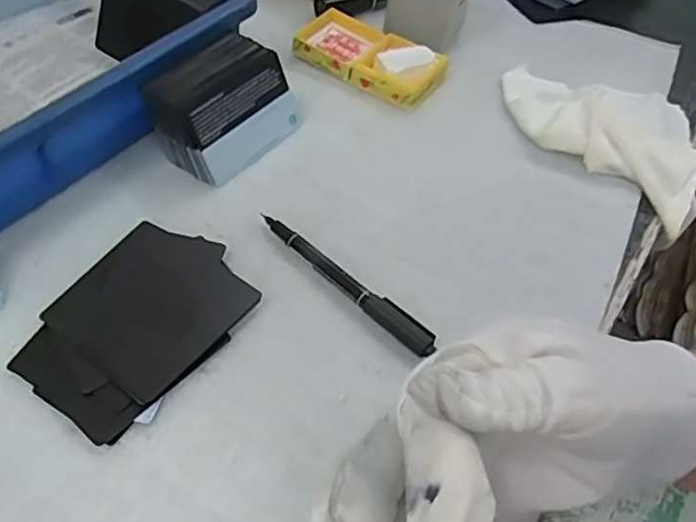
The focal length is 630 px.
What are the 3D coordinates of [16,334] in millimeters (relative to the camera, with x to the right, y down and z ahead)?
(-172, 38, 318)

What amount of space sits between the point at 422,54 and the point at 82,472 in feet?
1.20

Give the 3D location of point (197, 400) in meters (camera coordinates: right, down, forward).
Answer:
(-0.075, 0.070, 0.307)

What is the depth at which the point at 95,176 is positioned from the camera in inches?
15.87

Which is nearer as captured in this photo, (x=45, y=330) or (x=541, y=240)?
(x=45, y=330)

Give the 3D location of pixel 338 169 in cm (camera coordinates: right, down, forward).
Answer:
(-0.7, -6.1, 42.7)

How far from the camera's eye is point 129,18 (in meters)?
0.47

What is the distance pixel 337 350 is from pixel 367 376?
0.071 ft

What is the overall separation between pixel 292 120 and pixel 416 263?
138 mm

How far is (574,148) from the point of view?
0.44 m

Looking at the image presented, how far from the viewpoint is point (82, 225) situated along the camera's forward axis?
1.233ft

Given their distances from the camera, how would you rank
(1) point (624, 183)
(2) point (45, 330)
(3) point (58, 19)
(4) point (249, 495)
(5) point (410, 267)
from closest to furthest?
1. (4) point (249, 495)
2. (2) point (45, 330)
3. (5) point (410, 267)
4. (1) point (624, 183)
5. (3) point (58, 19)

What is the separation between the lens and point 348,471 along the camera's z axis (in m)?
0.21

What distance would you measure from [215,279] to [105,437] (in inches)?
4.04

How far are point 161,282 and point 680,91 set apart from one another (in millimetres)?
440

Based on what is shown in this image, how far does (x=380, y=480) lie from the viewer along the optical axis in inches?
8.00

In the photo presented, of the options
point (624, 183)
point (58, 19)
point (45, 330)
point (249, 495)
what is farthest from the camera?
point (58, 19)

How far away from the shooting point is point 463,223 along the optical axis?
1.358ft

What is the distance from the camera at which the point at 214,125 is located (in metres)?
0.39

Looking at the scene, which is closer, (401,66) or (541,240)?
(541,240)

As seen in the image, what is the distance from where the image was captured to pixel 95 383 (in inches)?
11.86

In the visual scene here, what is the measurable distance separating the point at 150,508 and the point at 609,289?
11.26 inches

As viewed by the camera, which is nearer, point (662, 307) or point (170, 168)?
point (170, 168)
